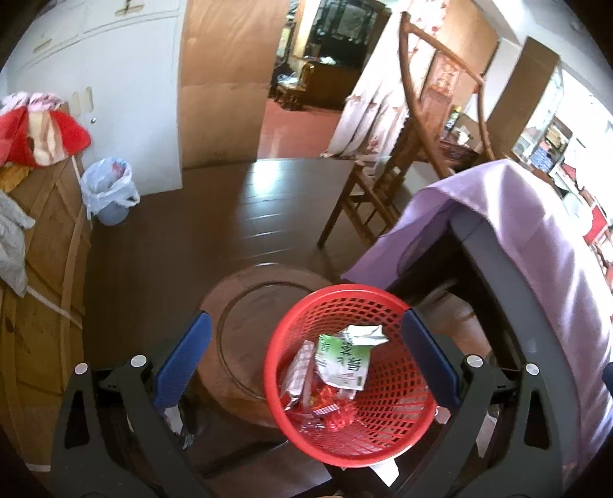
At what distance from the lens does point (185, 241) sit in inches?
35.40

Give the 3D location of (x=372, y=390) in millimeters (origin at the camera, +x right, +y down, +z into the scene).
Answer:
(98, 219, 296)

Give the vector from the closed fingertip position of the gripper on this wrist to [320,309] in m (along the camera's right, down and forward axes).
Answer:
(0.017, 0.043, 0.149)

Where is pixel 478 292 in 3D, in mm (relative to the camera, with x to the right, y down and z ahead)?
(236, 65, 257)

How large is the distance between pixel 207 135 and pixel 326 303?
135.5 centimetres

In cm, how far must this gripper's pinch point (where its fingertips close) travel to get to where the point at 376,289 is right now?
17.4

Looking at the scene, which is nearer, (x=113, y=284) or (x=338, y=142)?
(x=113, y=284)

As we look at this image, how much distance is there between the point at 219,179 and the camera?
120.5cm

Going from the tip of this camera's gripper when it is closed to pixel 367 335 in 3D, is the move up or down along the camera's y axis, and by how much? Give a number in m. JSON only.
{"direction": "down", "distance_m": 0.089}

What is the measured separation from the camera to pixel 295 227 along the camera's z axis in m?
1.12

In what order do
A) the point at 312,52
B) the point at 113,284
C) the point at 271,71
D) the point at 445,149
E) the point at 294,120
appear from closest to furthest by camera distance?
the point at 113,284
the point at 271,71
the point at 445,149
the point at 294,120
the point at 312,52

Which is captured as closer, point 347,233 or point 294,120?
point 347,233

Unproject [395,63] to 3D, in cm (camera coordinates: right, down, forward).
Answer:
(64.8, -133.9, 126.0)

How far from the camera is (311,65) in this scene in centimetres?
235.3

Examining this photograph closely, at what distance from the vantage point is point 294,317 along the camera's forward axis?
0.755ft

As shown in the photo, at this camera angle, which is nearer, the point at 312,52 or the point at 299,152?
the point at 299,152

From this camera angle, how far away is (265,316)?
1.349 ft

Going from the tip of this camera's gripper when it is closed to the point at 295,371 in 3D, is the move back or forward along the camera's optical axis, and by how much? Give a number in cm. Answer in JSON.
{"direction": "forward", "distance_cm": 13.7}

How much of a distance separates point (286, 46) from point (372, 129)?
233.5cm

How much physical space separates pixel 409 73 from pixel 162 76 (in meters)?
0.86

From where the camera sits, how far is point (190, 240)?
0.91 metres

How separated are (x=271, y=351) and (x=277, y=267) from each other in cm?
28.6

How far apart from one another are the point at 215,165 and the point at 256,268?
1199 millimetres

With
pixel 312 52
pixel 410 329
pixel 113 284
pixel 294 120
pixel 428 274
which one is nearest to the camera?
pixel 410 329

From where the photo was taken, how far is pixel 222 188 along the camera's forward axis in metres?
1.16

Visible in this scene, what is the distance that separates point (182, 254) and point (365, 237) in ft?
2.30

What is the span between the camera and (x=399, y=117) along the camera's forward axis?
157.7cm
